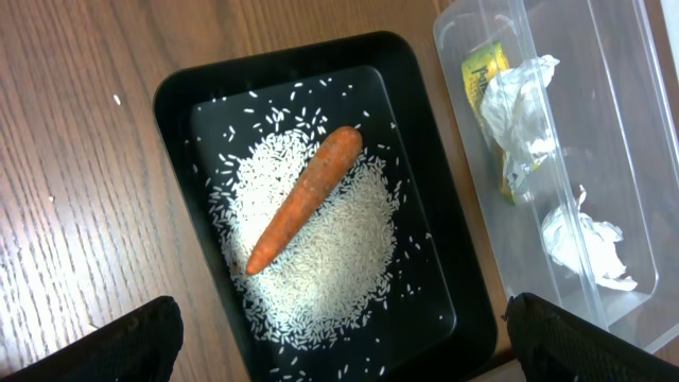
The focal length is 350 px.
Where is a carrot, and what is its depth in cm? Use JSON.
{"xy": [333, 159], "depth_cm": 24.9}
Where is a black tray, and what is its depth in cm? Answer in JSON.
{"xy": [437, 335], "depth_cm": 30.3}
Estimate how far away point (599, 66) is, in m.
0.30
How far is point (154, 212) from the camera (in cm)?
23.6
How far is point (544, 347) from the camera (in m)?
0.08
